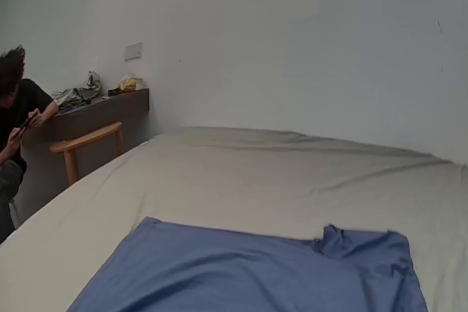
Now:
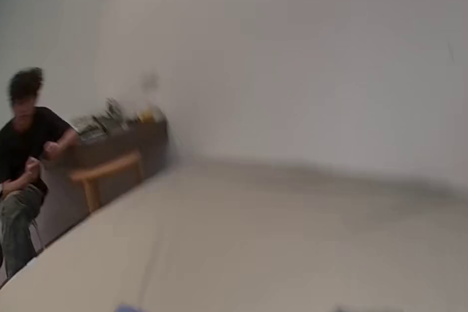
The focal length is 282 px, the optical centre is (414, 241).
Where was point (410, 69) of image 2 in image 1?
[397, 38]
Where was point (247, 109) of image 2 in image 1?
[232, 76]
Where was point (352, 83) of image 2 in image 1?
[339, 50]
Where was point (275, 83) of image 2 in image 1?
[261, 50]
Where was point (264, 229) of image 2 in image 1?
[251, 187]
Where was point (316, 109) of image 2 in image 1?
[302, 75]
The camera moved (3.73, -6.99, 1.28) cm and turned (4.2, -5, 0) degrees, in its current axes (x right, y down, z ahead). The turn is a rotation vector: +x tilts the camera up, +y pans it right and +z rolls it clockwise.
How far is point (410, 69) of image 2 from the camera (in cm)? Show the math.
Same point in image 1: (397, 38)
Lens distortion: too large to triangulate
Estimated depth ≈ 114.0 cm
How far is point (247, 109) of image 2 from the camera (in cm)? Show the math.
Same point in image 1: (232, 76)
Lens distortion: too large to triangulate
Estimated depth ≈ 120.3 cm
